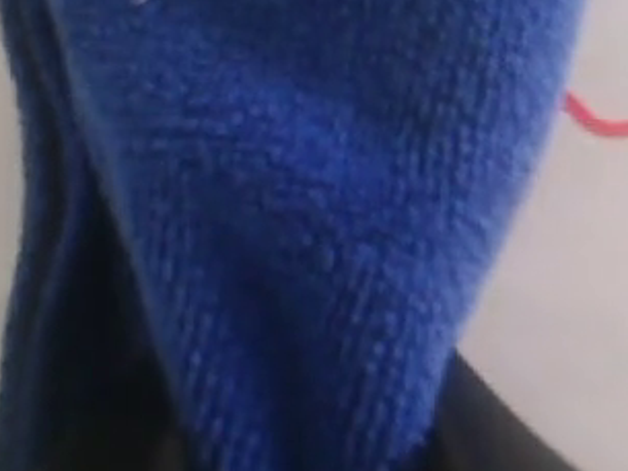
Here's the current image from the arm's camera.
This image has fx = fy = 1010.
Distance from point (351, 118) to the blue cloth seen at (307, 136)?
0.2 inches

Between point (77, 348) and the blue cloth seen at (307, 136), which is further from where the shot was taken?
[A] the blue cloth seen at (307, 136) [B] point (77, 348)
[B] point (77, 348)

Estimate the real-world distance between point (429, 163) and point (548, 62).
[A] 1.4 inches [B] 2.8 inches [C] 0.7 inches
[C] 0.7 inches

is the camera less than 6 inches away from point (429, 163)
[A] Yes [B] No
[A] Yes

